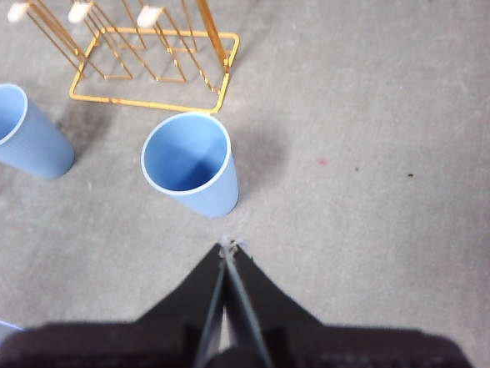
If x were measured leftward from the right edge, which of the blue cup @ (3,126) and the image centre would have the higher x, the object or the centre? The object
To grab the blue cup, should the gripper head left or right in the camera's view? Left
